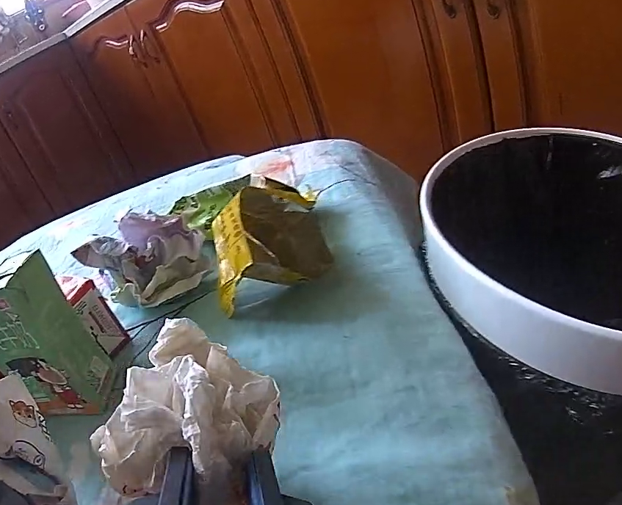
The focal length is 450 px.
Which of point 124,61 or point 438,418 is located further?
point 124,61

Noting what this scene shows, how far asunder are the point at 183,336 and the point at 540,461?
0.16 m

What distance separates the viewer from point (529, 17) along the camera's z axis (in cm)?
55.7

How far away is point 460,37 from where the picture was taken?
64.8 cm

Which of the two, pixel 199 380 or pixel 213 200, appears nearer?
pixel 199 380

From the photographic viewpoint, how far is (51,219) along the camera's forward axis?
1415 mm

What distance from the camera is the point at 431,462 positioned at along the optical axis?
0.14m

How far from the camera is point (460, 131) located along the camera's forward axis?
0.76m

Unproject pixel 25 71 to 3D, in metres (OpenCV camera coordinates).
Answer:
(-0.919, -0.682, 1.248)

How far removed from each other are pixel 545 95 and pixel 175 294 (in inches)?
25.67

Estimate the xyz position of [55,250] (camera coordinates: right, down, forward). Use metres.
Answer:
(-0.243, -0.010, 0.388)

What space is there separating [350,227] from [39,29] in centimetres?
195.5

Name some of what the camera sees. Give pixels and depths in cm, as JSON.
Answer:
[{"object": "crumpled white tissue", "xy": [197, 418], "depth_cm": 10.7}, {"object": "white-rimmed bin", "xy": [595, 310], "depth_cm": 29.6}]

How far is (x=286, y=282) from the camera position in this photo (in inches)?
9.19

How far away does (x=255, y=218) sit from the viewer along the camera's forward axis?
0.20 meters

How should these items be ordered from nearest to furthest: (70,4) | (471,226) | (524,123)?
(471,226), (524,123), (70,4)

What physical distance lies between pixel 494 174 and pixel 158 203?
279mm

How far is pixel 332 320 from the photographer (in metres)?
0.21
